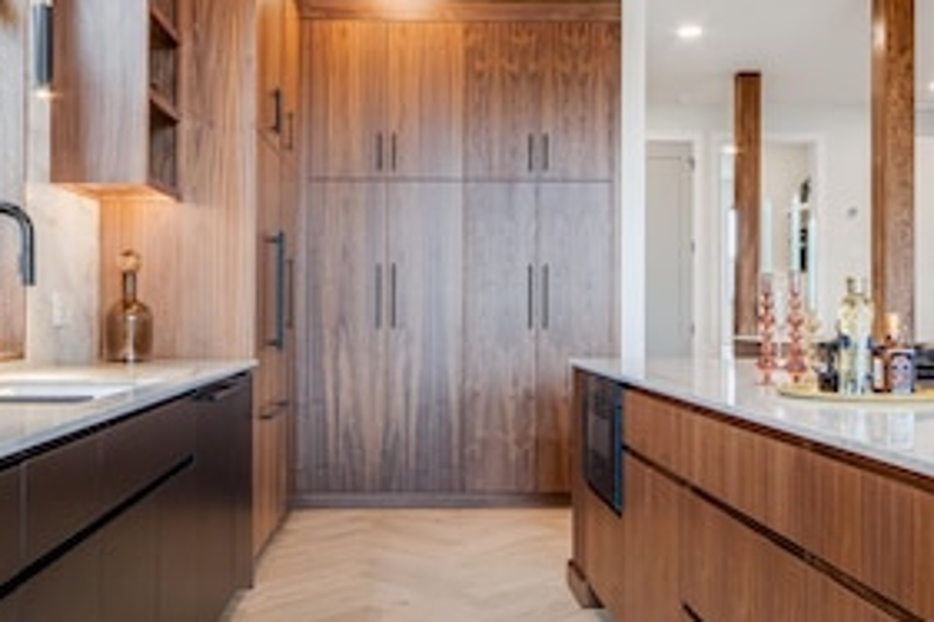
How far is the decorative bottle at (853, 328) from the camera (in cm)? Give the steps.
Edge pixels: (853, 277), (853, 395)
Real size ≈ 26.8 cm
Size in pixels = 395 − 277 = 118 px
Focal length ≈ 1030 px
Depth = focal length × real size / size in pixels = 1030 × 26.8 / 118 = 233.9 cm
